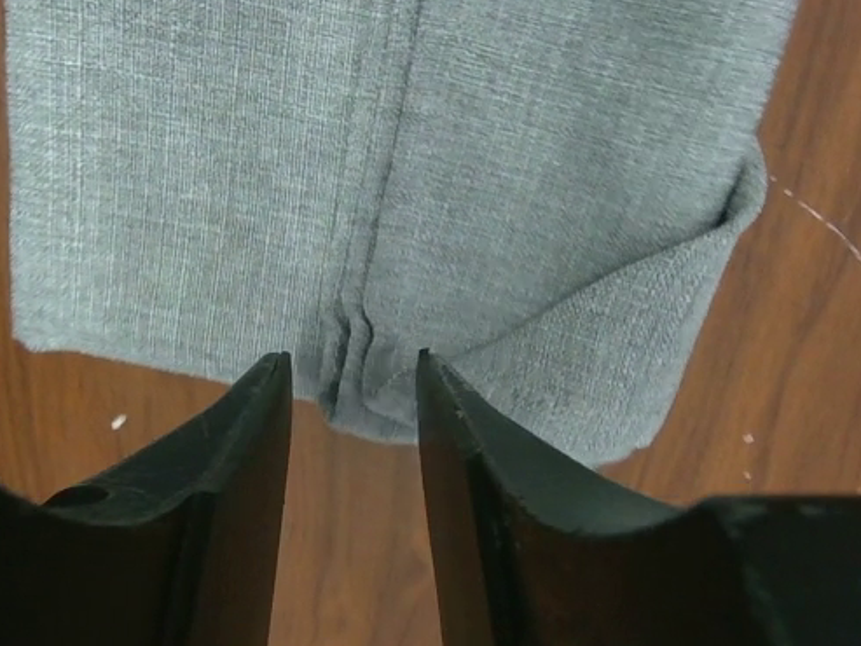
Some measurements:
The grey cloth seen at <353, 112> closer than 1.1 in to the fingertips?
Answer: Nope.
